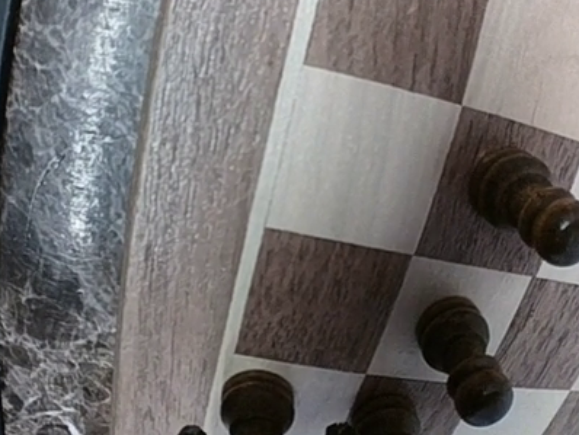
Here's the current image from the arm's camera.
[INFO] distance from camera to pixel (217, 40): 79 millimeters.
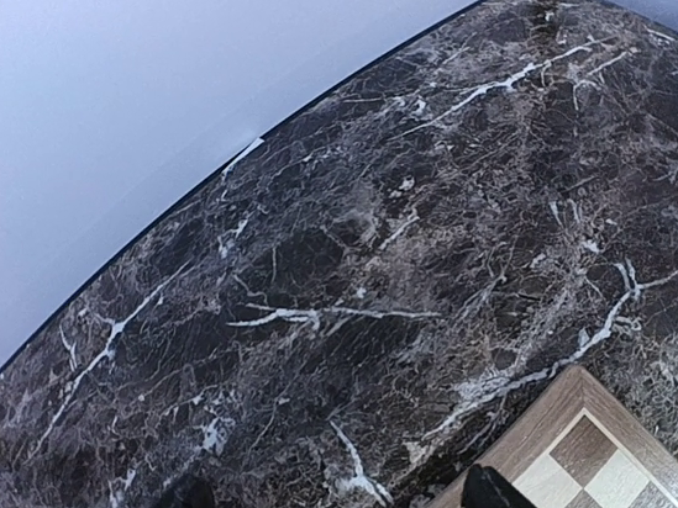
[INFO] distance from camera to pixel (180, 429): 302 millimeters.
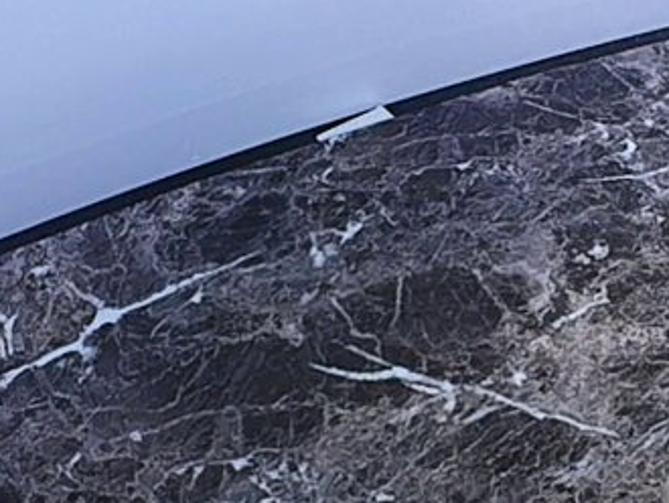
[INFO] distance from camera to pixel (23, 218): 469 millimeters.
